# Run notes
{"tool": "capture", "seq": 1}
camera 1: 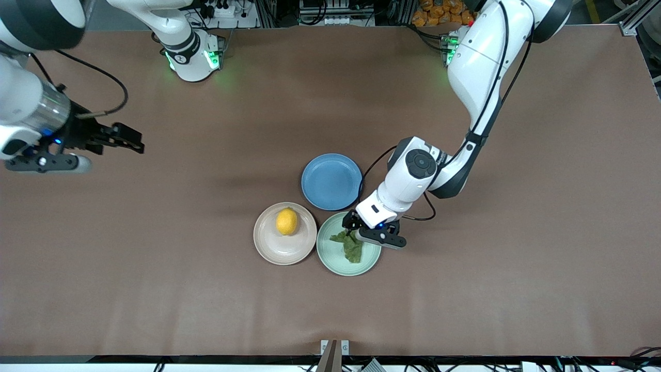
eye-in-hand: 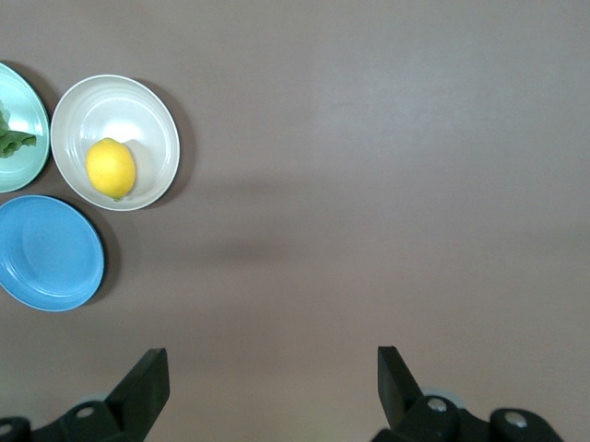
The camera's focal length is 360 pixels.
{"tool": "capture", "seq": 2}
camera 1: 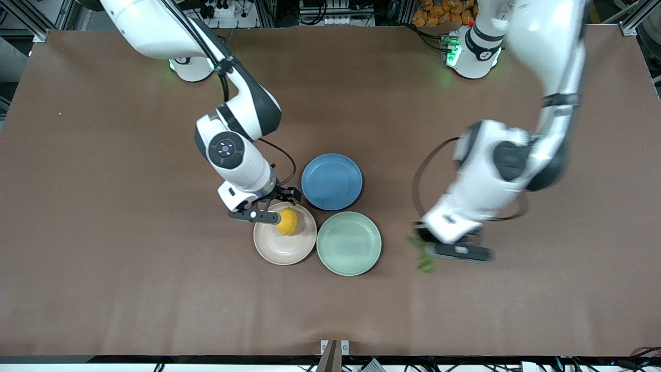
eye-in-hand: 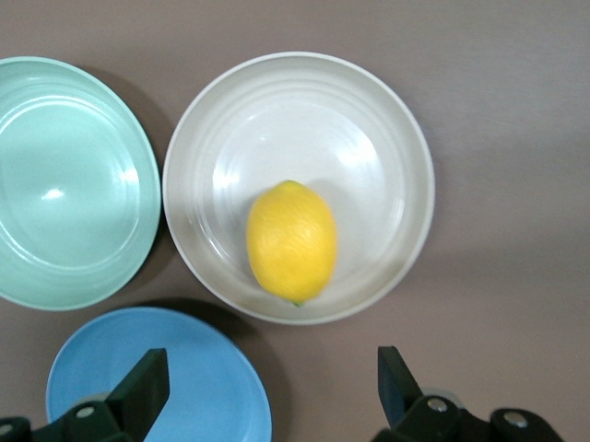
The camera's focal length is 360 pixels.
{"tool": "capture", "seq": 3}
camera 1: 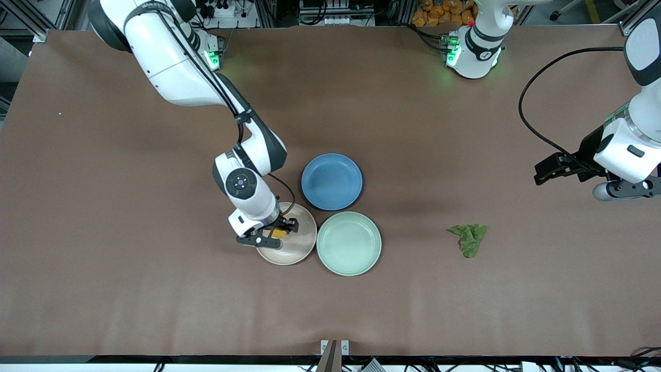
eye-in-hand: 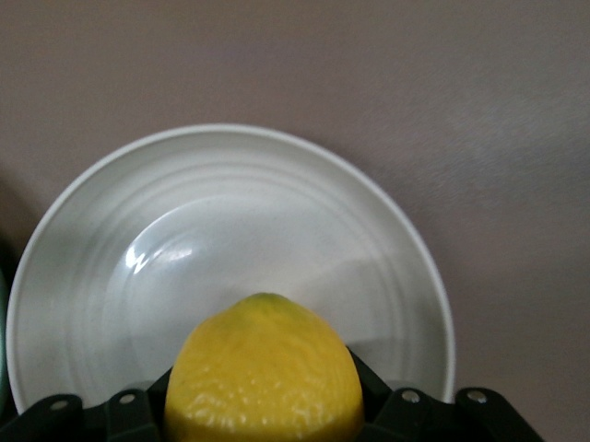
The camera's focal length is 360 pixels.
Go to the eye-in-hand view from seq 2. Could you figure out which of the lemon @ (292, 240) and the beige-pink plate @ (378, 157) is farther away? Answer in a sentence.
The beige-pink plate is more distant.
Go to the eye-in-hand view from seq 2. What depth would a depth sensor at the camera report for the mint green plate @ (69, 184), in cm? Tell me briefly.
Roughly 29.2 cm.
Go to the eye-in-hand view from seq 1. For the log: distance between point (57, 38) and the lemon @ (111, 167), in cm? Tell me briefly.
Roughly 21.6 cm.
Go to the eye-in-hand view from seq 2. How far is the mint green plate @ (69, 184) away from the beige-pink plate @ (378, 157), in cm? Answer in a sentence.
I'd say 24.9 cm.
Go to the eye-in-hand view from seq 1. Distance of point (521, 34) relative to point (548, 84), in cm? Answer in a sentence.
That's roughly 7.6 cm.
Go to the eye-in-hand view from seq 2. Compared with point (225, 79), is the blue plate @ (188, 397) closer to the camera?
nope
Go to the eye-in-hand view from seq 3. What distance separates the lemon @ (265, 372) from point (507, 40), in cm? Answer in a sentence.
My estimate is 16.7 cm.
